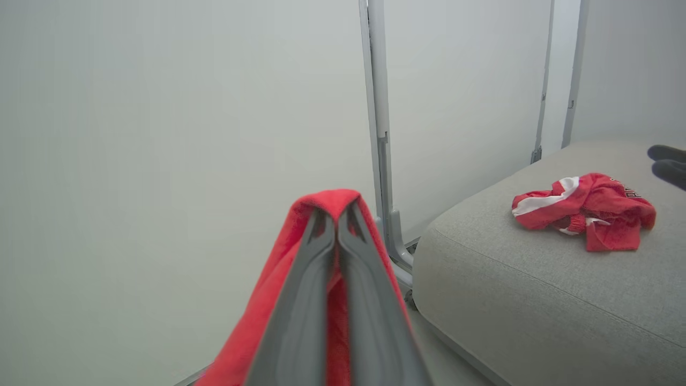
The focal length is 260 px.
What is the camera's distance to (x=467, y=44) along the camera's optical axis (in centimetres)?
87.1

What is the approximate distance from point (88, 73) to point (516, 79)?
138.4 cm

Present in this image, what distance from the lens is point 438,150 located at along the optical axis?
3.058ft

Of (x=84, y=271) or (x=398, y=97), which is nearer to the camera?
(x=84, y=271)

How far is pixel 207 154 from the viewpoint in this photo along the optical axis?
515 mm

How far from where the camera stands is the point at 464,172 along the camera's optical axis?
3.503 feet

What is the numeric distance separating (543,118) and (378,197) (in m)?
1.13

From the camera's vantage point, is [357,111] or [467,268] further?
[357,111]

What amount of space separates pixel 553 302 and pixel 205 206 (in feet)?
2.06

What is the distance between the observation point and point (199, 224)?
537mm

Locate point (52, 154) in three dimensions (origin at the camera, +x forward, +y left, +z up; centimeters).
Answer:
(38.4, 45.2, 4.9)

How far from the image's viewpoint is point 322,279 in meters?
0.07

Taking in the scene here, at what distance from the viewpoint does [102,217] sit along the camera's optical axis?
441mm

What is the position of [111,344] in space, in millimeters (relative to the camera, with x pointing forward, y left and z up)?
(492, 458, -315)

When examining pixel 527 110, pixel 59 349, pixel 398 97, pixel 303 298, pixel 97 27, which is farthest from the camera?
pixel 527 110

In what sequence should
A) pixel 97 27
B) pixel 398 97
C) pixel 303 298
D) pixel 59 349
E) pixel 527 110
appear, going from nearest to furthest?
pixel 303 298
pixel 97 27
pixel 59 349
pixel 398 97
pixel 527 110

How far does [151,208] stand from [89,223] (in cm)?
9.6

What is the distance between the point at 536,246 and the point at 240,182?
577 millimetres

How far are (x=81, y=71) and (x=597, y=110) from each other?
1710mm

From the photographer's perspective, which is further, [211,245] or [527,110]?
[527,110]

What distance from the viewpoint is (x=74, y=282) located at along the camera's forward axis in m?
0.44

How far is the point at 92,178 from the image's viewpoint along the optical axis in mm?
422

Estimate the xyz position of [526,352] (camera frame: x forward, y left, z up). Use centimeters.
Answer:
(40.7, -29.5, -26.8)
